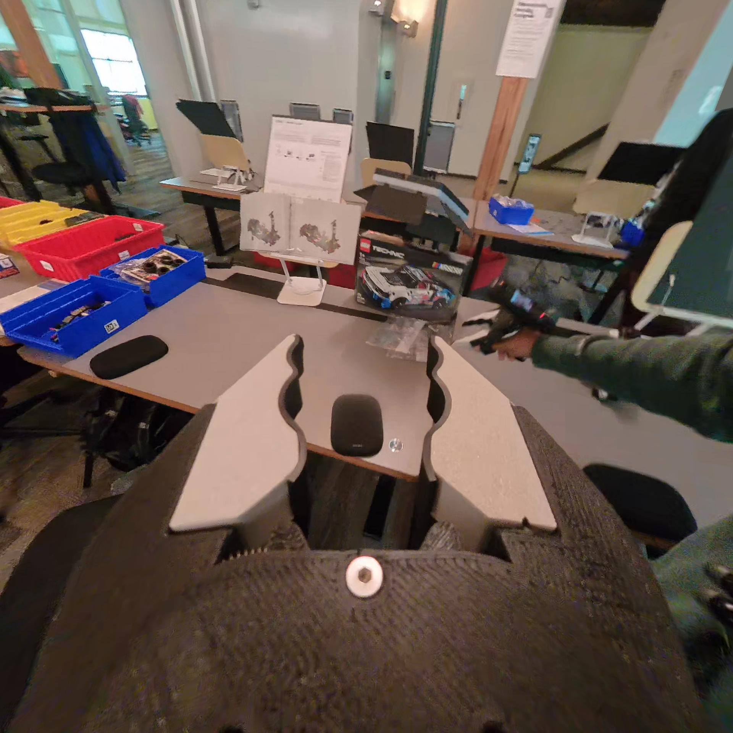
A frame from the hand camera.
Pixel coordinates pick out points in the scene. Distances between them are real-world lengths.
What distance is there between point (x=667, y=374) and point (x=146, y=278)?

56.3 inches

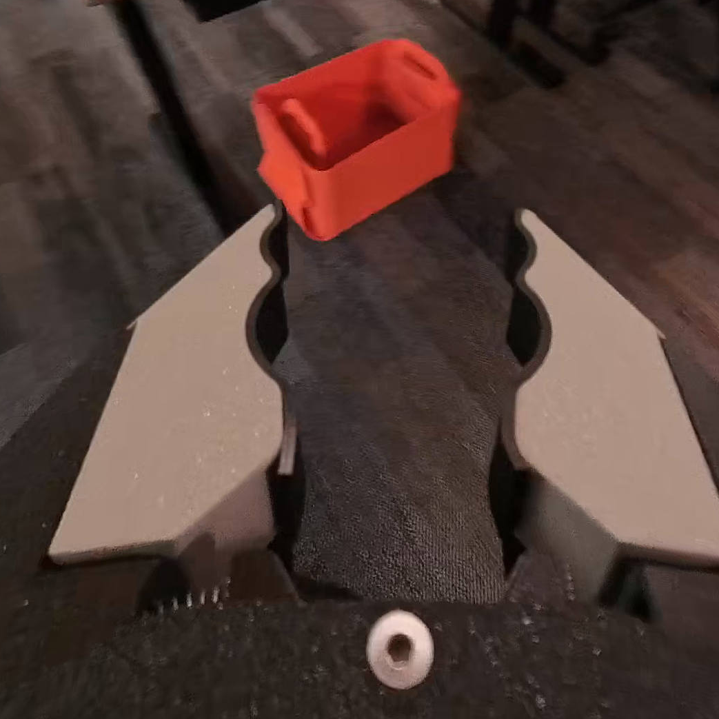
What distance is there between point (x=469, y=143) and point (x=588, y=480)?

61.3 inches

